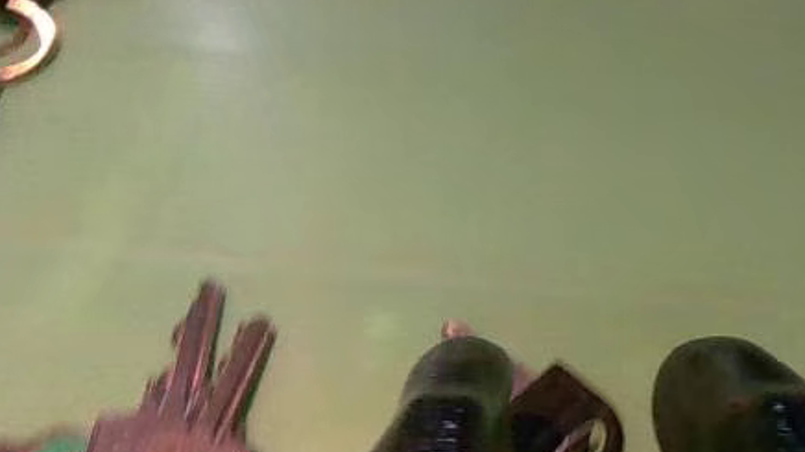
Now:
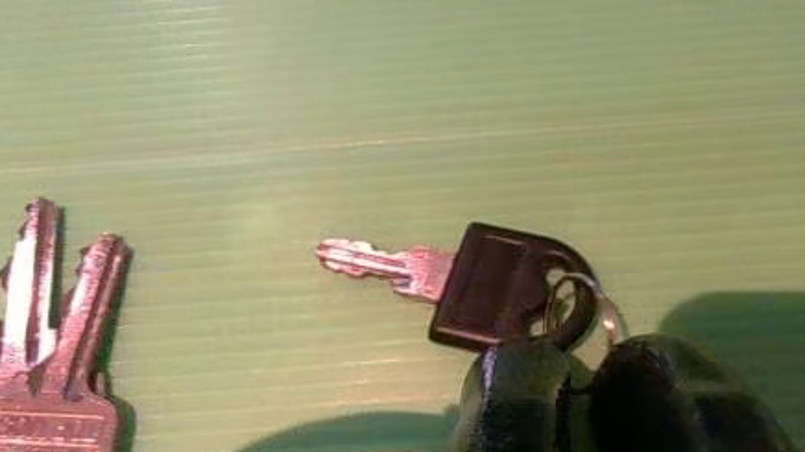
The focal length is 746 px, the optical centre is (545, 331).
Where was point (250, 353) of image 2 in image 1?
[360, 427]
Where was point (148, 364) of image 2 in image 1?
[278, 423]
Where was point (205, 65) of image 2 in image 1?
[351, 201]
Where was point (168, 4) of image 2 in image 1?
[328, 151]
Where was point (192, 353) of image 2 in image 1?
[315, 420]
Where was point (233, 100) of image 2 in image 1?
[370, 231]
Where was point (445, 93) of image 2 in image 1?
[535, 252]
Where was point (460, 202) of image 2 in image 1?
[538, 336]
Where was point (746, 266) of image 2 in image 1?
hidden
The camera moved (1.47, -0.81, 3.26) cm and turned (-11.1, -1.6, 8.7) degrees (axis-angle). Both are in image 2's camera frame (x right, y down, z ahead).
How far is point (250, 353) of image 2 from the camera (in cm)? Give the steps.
Match in image 1: (360, 427)
Lens distortion: small
Corrected for the turn = (360, 427) rotated by (11.1, 1.6, -8.7) degrees = (389, 307)
Disparity in x = 389 - 250 = 139 px
Pixels from centre = 389 - 545 = -156 px
Depth = (focal length * move right - pixels from centre * move ahead) / disparity = (746 * 1.47 - (-156) * 3.26) / 139 = (1096.62 - (-508.56)) / 139 = 1605.18 / 139 = 11.5 cm
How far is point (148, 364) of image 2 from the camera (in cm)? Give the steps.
Match in image 1: (278, 423)
Lens distortion: small
Corrected for the turn = (278, 423) rotated by (11.1, 1.6, -8.7) degrees = (310, 315)
Disparity in x = 310 - 148 = 162 px
Pixels from centre = 310 - 545 = -235 px
Depth = (focal length * move right - pixels from centre * move ahead) / disparity = (746 * 1.47 - (-235) * 3.26) / 162 = (1096.62 - (-766.1)) / 162 = 1862.72 / 162 = 11.5 cm
